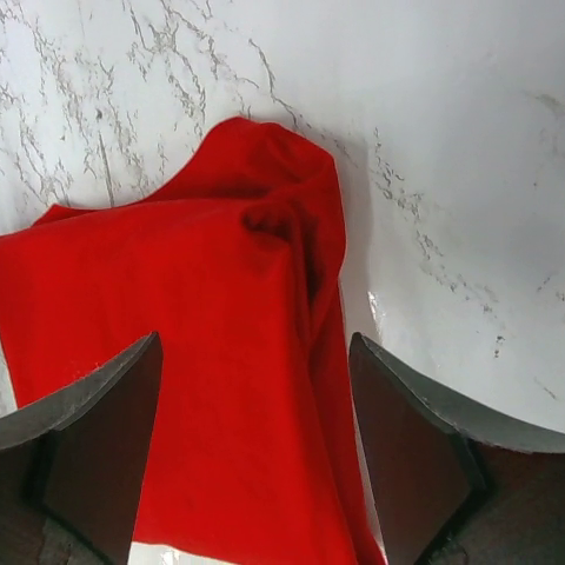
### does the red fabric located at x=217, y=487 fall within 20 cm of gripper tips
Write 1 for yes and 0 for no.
1

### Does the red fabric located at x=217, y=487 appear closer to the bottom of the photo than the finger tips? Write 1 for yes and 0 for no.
1

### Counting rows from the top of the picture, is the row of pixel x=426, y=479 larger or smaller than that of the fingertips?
larger

